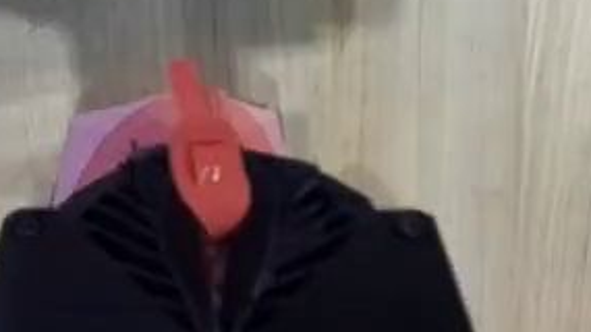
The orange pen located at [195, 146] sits 18.4 cm from the camera.
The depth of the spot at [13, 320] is 13.9 cm.
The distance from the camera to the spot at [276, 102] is 29.1 cm.
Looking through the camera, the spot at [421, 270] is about 16.0 cm away.
